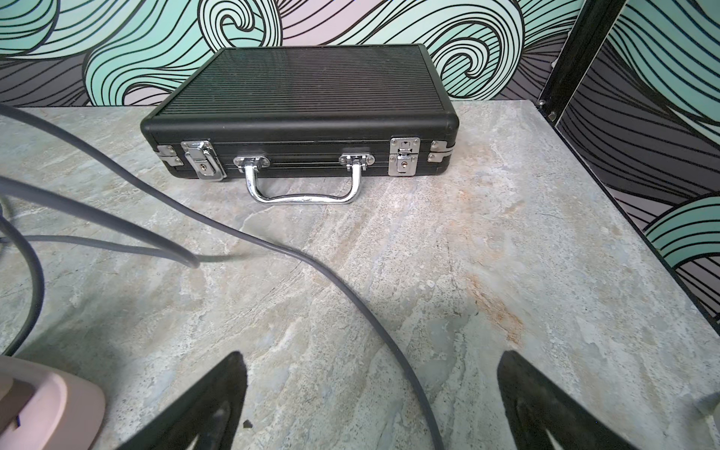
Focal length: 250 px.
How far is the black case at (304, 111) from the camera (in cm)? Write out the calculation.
Physical size ≈ 29.4 cm
Edges: (148, 115), (453, 108)
Apparent size = √((453 - 148)² + (115 - 108)²) = 305 px
Distance = focal length · physical size / apparent size = 250 · 29.4 / 305 = 24.1 cm
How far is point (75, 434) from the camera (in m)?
0.13
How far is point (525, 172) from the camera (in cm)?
30.0
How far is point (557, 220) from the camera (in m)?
0.25
